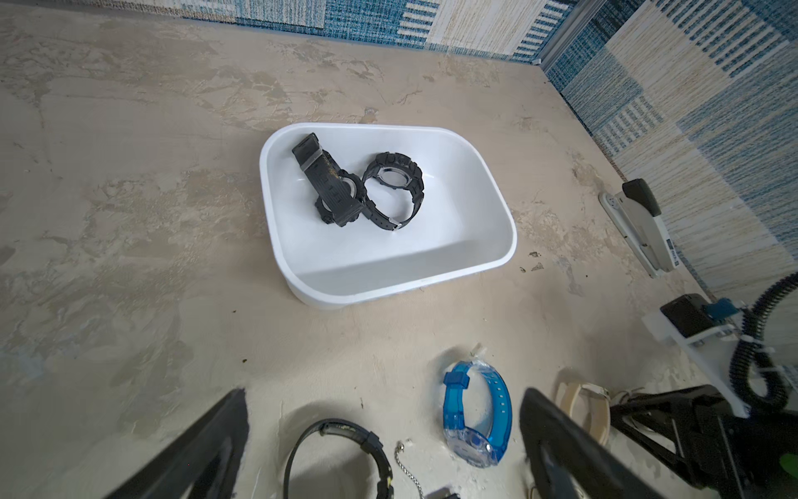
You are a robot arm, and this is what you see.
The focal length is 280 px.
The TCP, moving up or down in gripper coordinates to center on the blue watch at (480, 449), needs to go 14.5cm down.
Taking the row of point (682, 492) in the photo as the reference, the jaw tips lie above it.
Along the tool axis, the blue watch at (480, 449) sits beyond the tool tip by 6.3cm.
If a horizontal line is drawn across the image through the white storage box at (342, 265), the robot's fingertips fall below it.
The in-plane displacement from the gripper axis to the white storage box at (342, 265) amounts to 4.3cm to the left and 5.6cm down.
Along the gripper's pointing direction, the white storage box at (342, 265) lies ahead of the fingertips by 17.4cm.
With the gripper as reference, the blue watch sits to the right.
